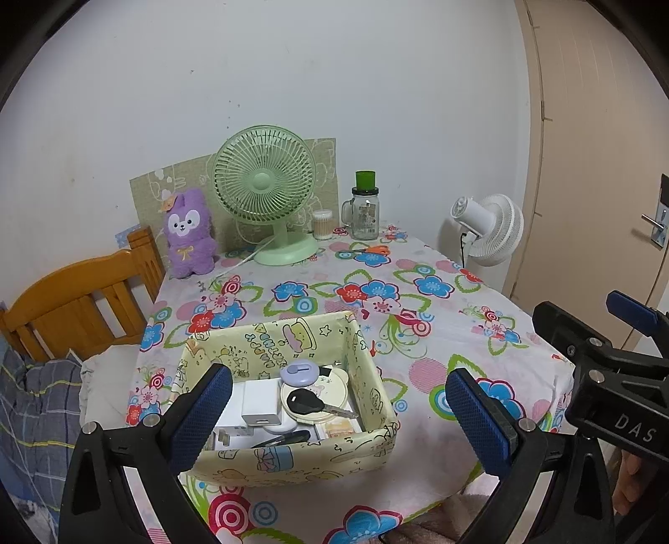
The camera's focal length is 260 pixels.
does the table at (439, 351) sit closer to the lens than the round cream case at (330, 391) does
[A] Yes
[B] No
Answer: B
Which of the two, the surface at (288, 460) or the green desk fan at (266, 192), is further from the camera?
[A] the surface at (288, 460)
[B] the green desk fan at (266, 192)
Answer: B
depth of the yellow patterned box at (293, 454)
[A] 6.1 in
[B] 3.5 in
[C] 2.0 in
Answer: A
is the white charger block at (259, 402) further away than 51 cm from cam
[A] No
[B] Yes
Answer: A
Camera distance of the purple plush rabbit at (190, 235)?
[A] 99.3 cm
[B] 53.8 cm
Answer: B
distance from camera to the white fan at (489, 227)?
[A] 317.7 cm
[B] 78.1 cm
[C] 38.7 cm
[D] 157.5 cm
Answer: B
